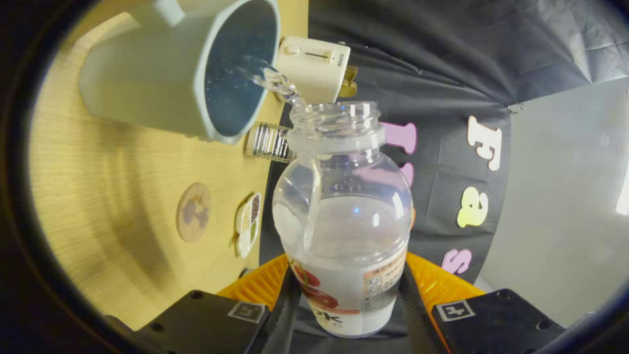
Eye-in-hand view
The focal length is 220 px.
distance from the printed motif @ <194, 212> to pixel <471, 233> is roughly 1.28 metres
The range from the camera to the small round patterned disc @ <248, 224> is 0.45 metres.
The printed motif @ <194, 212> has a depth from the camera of 0.23 metres.
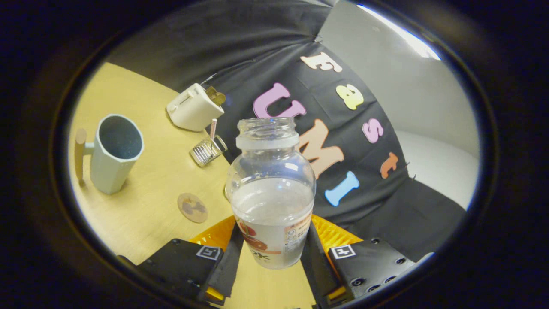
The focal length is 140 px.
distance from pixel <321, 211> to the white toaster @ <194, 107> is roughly 0.95 metres
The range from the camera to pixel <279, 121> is 0.08 metres.
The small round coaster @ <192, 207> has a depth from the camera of 0.25 metres.
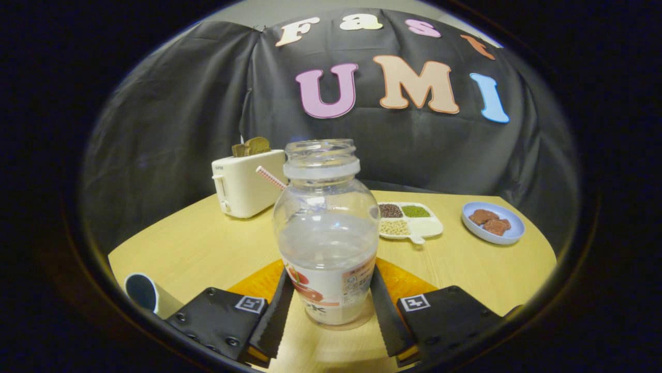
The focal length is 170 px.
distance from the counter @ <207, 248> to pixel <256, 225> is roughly 0.14 metres
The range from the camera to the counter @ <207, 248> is 0.26 metres.
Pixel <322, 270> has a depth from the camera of 0.08 metres.
